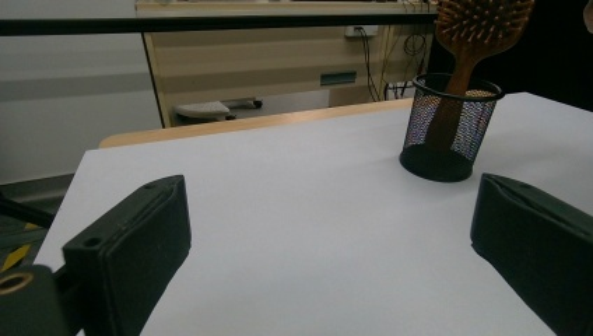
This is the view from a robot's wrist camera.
1. Depth estimate for the surface at (460,130), please. Use a full sentence.
The camera depth at the surface at (460,130) is 12.0 inches.
2. Could you check if the surface at (350,122) is closer to the camera than 8 inches?
No.
3. Please determine how far apart the surface at (238,65) and the surface at (393,251) are. Use a full sentence.
The direct distance between the surface at (238,65) and the surface at (393,251) works out to 52.5 inches.
4. Where along the depth axis is the surface at (393,251), counting from the camera? Use a full sentence.
From the look of it, the surface at (393,251) is 9.7 inches from the camera.
5. How far would I have to move to get from the surface at (409,154) to the surface at (350,122) in a straight line? Use a full sentence.
The vector from the surface at (409,154) to the surface at (350,122) has a length of 5.7 inches.
6. Of the two, the surface at (290,126) and the surface at (452,133), which one is farther back? Use a full sentence.
Of the surface at (290,126) and the surface at (452,133), the one sitting further away is the surface at (290,126).
7. Let me check the distance from the surface at (290,126) to the surface at (460,130). Use a full sentence.
The distance separating the surface at (290,126) and the surface at (460,130) is roughly 9.3 inches.
8. i need the depth for the surface at (238,65)
Use a full sentence.
Relative to the camera, the surface at (238,65) sits at a depth of 55.5 inches.
